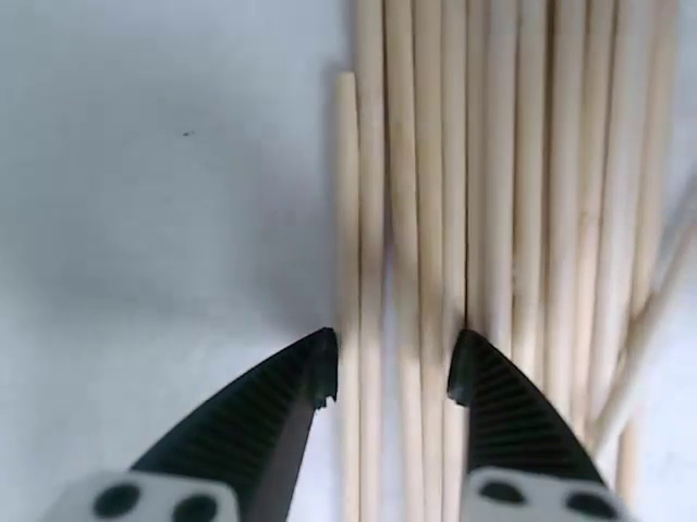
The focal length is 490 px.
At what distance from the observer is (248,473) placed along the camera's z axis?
8.2cm

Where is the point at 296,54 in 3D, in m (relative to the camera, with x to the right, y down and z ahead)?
(-0.011, -0.049, 0.121)

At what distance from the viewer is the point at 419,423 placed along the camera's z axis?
0.153 m

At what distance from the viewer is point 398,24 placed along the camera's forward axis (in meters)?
0.120

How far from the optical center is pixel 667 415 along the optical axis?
6.46 inches

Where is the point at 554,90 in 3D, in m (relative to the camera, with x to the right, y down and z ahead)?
(0.054, -0.041, 0.126)

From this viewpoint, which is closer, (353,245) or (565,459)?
(565,459)

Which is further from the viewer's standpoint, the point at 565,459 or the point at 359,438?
the point at 359,438

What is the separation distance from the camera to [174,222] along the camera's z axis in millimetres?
130

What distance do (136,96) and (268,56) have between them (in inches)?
1.31

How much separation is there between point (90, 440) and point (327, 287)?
0.284 ft

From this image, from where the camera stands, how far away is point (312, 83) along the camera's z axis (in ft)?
0.409

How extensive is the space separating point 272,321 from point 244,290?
0.013 metres

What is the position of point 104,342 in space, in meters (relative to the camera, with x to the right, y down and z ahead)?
(-0.068, 0.025, 0.141)

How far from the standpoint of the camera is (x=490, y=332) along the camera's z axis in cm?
14.4

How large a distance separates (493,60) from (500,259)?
5.2cm

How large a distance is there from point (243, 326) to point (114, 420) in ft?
0.162

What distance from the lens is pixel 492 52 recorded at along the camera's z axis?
0.123m

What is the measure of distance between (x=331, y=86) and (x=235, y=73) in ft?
0.078

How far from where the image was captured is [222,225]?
0.132 metres
